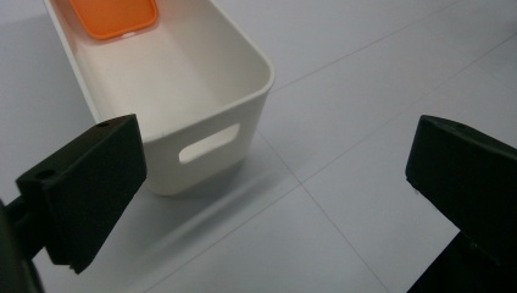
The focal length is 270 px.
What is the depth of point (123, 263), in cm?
17.8
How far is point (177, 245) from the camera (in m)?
0.188
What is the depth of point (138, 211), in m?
0.196
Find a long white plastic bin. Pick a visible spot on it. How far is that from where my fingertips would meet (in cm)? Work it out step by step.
Where the fingertips would meet: at (270, 135), depth: about 10.8 cm
Long white plastic bin: at (182, 73), depth: about 26.5 cm
Ahead = object depth - fingertip depth = 26.5 - 10.8 = 15.7 cm
Right of the fingertips: about -8.1 cm
Down from the fingertips: about -6.8 cm
Straight-line distance = sqrt(ahead^2 + right^2 + down^2) = sqrt(15.7^2 + (-8.1)^2 + (-6.8)^2) = 18.9 cm
